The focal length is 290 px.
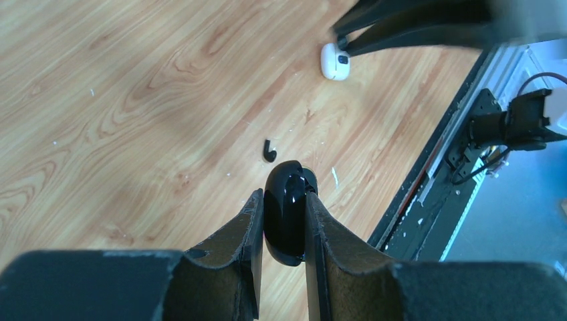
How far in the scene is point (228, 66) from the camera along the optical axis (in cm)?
37.7

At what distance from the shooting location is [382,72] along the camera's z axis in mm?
488

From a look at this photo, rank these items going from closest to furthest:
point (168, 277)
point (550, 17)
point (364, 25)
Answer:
point (168, 277), point (550, 17), point (364, 25)

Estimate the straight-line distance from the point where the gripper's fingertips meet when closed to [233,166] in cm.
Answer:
23.6

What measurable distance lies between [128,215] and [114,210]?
0.01m

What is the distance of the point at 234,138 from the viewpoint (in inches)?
14.81

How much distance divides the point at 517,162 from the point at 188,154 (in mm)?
695

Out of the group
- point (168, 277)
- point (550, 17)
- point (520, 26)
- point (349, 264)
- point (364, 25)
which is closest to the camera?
point (168, 277)

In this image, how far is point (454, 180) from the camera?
0.55 m

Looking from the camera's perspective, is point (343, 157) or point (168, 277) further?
point (343, 157)

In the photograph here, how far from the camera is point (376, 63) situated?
0.48 m

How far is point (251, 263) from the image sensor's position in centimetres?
8.6

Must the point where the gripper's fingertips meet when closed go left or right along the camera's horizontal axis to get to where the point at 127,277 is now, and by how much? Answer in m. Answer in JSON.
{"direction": "left", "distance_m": 0.017}

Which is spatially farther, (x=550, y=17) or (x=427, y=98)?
(x=427, y=98)

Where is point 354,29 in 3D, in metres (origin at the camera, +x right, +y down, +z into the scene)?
(0.053, -0.109, 0.235)

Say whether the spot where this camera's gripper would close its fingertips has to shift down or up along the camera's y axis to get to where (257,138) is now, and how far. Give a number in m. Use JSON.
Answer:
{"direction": "up", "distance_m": 0.050}

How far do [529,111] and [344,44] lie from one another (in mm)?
391

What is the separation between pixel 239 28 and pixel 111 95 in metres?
0.18

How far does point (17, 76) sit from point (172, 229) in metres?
0.22

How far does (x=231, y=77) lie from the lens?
0.38m

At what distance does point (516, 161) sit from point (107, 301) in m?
0.80

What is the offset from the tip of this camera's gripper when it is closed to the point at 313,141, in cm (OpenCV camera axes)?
(3.7, -4.9, 27.6)

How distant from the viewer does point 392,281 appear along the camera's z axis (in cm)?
3.9

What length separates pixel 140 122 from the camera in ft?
1.09

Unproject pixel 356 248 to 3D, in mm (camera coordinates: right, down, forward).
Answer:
(20, 25, 85)

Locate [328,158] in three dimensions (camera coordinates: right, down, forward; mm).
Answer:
(60, -8, 436)

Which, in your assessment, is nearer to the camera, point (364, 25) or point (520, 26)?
point (520, 26)
